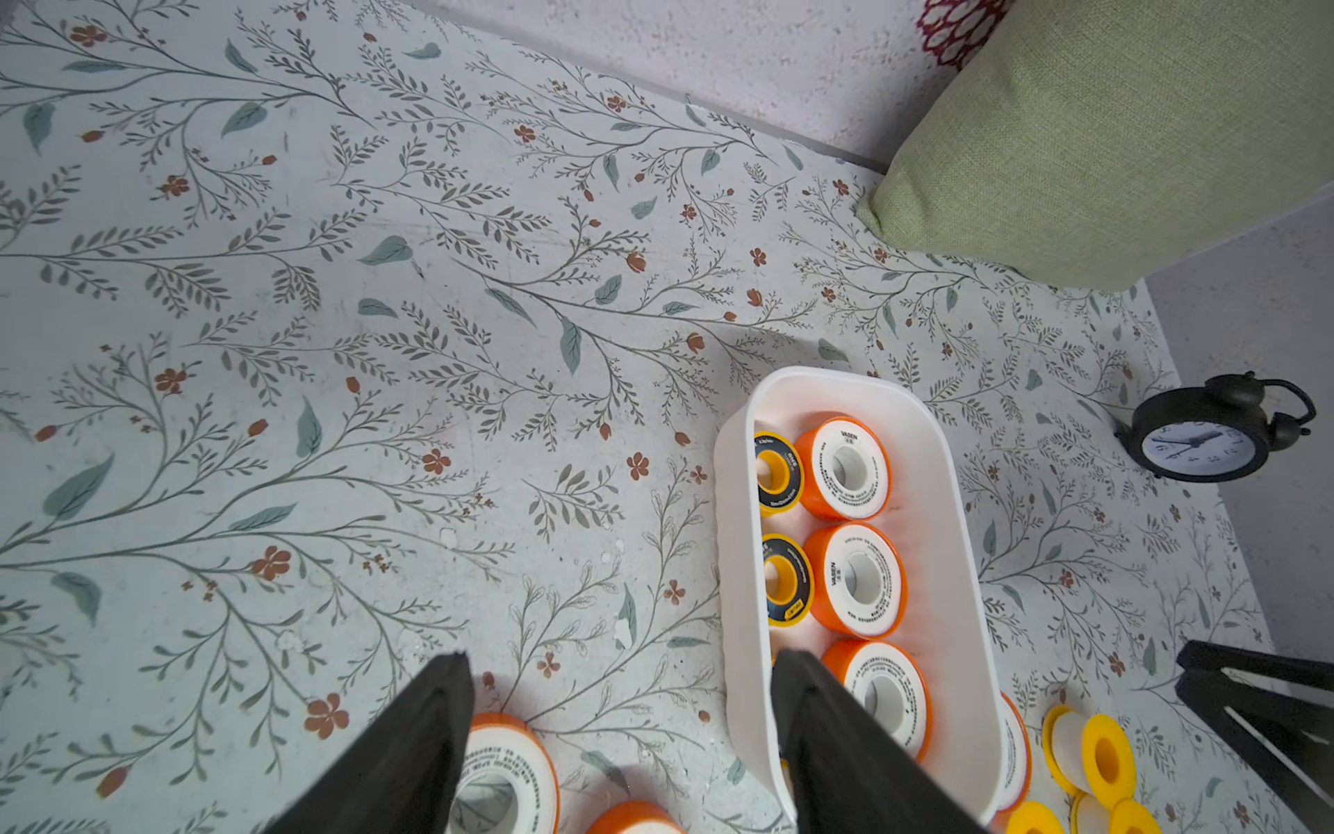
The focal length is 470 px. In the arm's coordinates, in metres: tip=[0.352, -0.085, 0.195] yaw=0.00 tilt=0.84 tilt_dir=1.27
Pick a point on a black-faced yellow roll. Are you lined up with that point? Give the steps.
Black-faced yellow roll: at (780, 473)
Where the gripper would land if it went straight down: (528, 616)
Error right in the image ≈ 0.164 m
Error up in the image ≈ 0.084 m
Image right, in the arm's axes = (cos(yaw), sin(yaw)) = (cos(0.00), sin(0.00)) = (1.000, 0.000)
Image up, in the arm's axes = (-sin(yaw), cos(yaw)) = (0.000, 1.000)
Move = error right × image right + error up × image up = 0.164 × (1.000, 0.000) + 0.084 × (0.000, 1.000) = (0.164, 0.084) m
Goal = tip + move = (0.352, -0.085) + (0.164, 0.084) = (0.516, -0.001) m
Length of the move = √(0.164² + 0.084²) = 0.184 m
Lined up (within 0.02 m)? 0.184 ≥ 0.02, so no
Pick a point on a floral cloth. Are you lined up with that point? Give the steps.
Floral cloth: at (410, 285)
Where the gripper would land if it went straight down: (528, 616)
Error right in the image ≈ -0.086 m
Error up in the image ≈ 0.183 m
Image right, in the arm's axes = (cos(yaw), sin(yaw)) = (cos(0.00), sin(0.00)) = (1.000, 0.000)
Image up, in the arm's axes = (-sin(yaw), cos(yaw)) = (0.000, 1.000)
Move = error right × image right + error up × image up = -0.086 × (1.000, 0.000) + 0.183 × (0.000, 1.000) = (-0.086, 0.183) m
Goal = tip + move = (0.352, -0.085) + (-0.086, 0.183) = (0.266, 0.098) m
Length of the move = √((-0.086)² + 0.183²) = 0.202 m
Lined up (within 0.02 m)? 0.202 ≥ 0.02, so no
